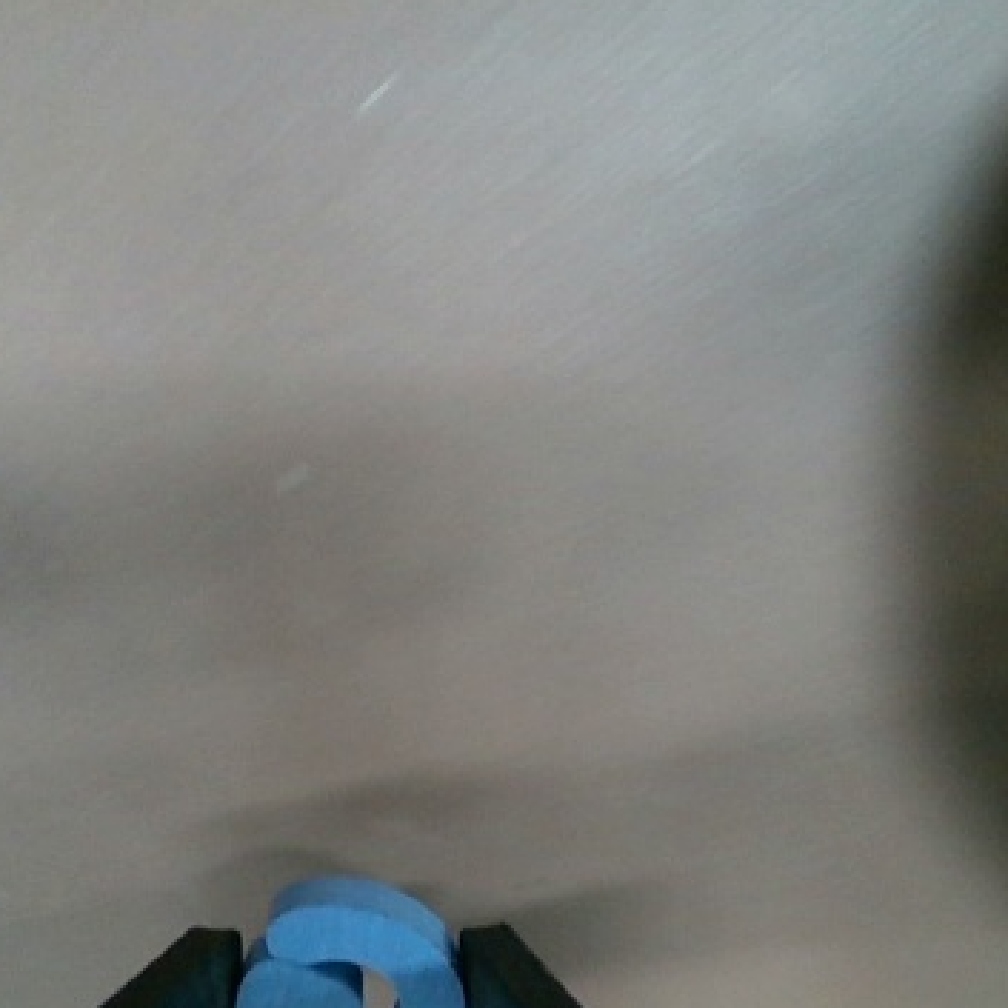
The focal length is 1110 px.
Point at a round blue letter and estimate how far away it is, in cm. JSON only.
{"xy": [352, 998], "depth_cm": 14.3}
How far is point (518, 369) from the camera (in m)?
0.152
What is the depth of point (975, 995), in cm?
17.2
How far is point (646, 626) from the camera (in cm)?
16.0
